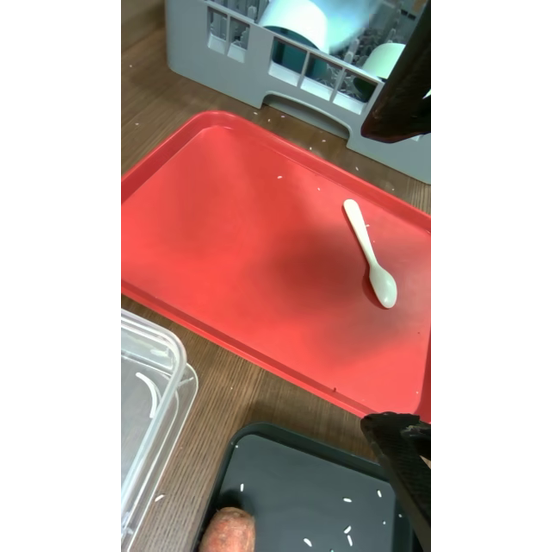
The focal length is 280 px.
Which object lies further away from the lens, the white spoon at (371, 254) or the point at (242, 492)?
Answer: That would be the white spoon at (371, 254).
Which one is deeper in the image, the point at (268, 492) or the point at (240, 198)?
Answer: the point at (240, 198)
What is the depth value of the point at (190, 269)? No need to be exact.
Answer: Roughly 29 cm from the viewpoint.
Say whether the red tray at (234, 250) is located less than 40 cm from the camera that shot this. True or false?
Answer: True
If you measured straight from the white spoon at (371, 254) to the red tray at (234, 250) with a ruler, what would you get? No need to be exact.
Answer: Around 17 cm.
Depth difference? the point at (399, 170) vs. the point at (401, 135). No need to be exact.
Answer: Something like 37 cm.
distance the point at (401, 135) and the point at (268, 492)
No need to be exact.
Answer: My estimate is 26 cm.
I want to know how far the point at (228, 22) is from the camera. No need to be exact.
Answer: 36 cm from the camera.
